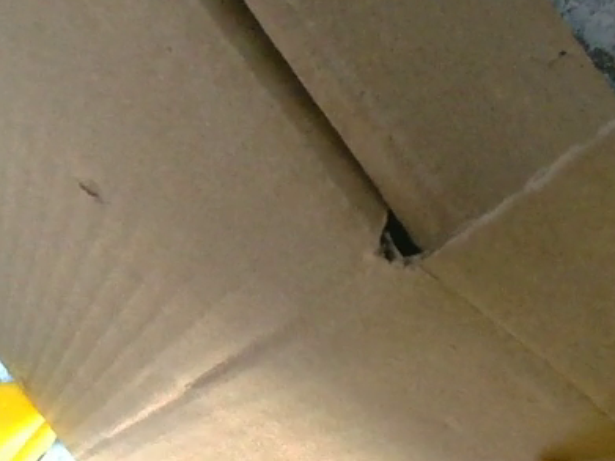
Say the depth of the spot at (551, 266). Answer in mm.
72 millimetres

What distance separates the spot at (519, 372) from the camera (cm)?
8.1 centimetres

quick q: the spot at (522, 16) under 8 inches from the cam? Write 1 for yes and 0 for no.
1

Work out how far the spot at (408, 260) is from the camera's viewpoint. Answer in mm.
77 millimetres

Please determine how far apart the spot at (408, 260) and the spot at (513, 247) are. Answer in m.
0.013 metres

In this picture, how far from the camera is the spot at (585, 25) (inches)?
3.9 inches

